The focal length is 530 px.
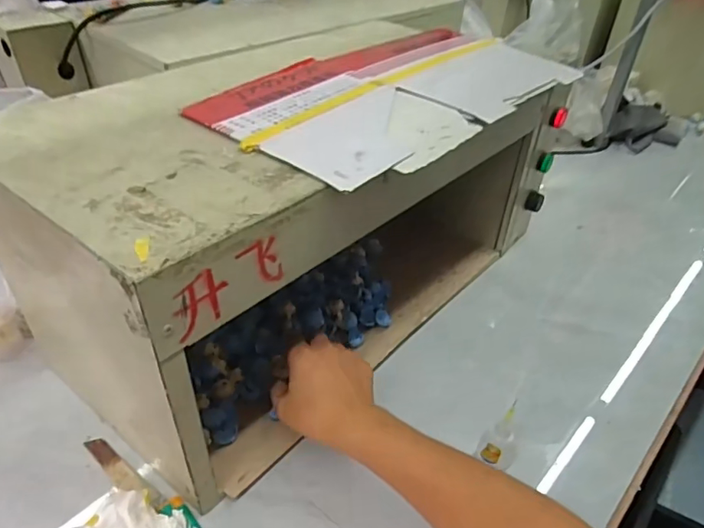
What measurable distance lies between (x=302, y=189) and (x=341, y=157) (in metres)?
0.057

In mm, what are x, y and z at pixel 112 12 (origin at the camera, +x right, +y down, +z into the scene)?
(-311, -324, 751)

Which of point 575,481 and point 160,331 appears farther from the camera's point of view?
point 575,481

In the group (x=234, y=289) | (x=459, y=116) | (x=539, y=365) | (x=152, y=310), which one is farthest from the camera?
(x=539, y=365)

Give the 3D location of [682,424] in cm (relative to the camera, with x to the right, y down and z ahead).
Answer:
(91.4, 44.2, 138.8)

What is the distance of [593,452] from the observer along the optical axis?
567 millimetres

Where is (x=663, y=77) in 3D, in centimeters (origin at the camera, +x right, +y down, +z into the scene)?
(73.8, -43.4, 128.2)

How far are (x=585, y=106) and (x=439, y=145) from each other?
82.9 cm

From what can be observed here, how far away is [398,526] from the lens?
1.512 ft

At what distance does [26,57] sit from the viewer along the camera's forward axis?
703 millimetres

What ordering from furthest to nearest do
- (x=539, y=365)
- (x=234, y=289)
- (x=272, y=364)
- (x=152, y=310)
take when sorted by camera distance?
(x=539, y=365)
(x=272, y=364)
(x=234, y=289)
(x=152, y=310)

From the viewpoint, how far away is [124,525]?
430 millimetres

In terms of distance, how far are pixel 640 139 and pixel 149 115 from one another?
102.6 cm

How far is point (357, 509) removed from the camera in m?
0.479

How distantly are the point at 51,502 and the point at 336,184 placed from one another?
411 millimetres

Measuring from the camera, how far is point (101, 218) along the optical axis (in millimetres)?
374

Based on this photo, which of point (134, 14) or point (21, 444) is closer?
point (21, 444)

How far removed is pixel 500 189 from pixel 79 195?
1.804 feet

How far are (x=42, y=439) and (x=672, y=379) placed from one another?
0.729 m

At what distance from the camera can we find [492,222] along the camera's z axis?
2.592ft

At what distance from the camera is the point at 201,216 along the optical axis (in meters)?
0.380

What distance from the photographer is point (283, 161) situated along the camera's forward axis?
450mm

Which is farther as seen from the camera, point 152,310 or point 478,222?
point 478,222
